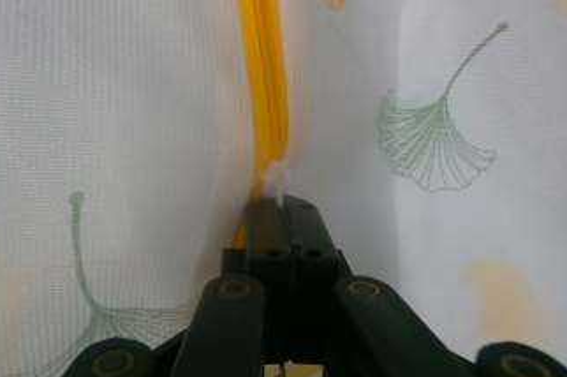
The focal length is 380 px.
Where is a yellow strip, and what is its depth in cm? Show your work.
Location: (266, 113)
Edge pixels: (251, 98), (286, 96)
Size in pixels = √((286 - 251)² + (98 - 96)²) = 35 px
Real size ≈ 1.1 cm
Distance = focal length × real size / size in pixels = 380 × 1.1 / 35 = 11.9 cm
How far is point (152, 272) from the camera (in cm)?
13.7
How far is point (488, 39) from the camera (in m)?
0.152
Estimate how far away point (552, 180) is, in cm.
16.8
